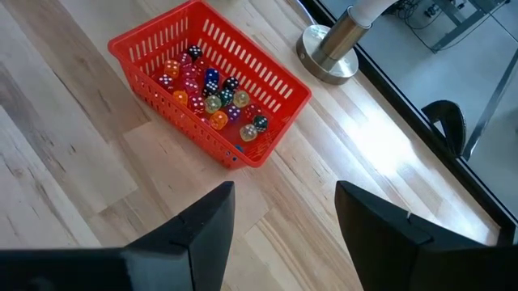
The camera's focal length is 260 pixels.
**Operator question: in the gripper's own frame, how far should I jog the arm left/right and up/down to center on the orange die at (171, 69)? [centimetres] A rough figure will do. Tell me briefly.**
Move 10 cm left and 4 cm up.

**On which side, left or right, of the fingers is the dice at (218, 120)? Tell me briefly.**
That's left.

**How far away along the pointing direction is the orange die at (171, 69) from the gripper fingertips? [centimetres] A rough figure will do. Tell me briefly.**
18 cm or so.

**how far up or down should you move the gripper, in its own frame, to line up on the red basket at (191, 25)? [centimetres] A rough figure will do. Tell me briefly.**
It's 8 cm up.

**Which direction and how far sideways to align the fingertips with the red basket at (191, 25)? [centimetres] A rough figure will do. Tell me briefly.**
Roughly 9 cm left.

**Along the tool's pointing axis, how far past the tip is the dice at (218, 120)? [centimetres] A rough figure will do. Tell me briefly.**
Approx. 16 cm.

